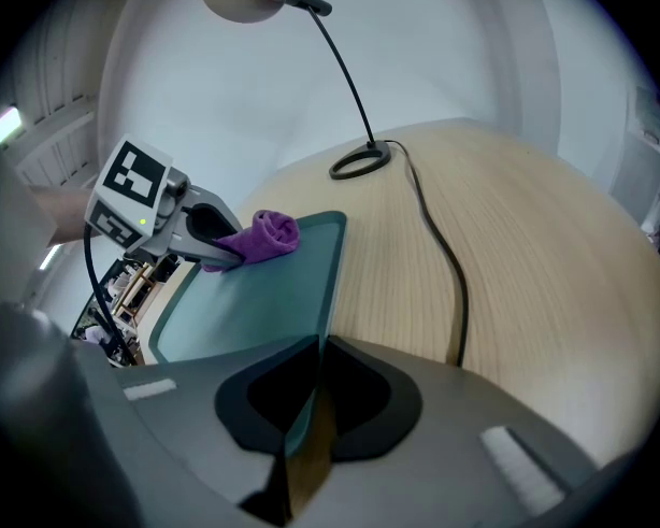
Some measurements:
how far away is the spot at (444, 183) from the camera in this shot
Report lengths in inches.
7.0 in

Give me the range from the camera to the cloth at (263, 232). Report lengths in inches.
6.9 in

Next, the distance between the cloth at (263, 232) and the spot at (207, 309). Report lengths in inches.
5.3 in

